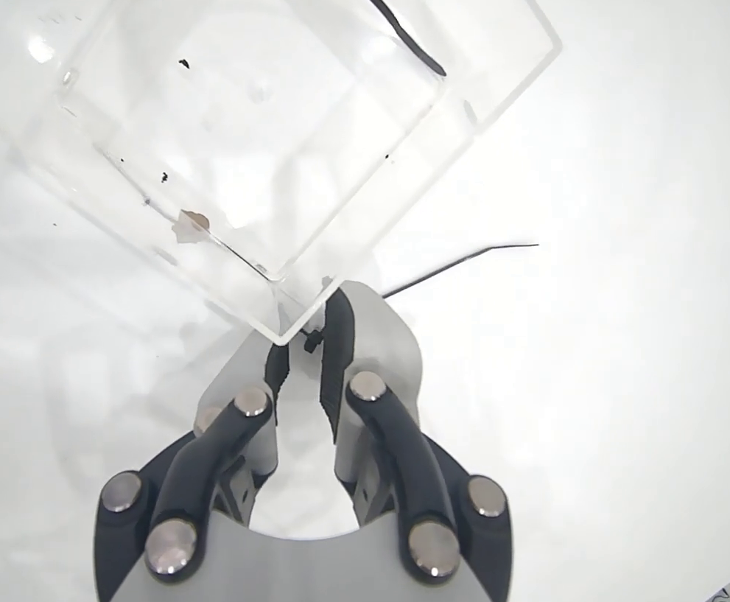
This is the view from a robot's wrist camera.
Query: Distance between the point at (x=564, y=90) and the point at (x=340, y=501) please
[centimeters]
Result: 20.2 centimeters
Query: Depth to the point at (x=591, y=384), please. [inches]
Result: 7.5 inches
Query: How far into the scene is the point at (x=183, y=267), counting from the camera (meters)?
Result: 0.115 meters
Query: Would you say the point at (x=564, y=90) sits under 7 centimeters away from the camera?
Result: No
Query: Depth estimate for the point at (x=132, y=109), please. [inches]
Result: 3.6 inches
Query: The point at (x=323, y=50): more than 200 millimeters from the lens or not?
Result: No
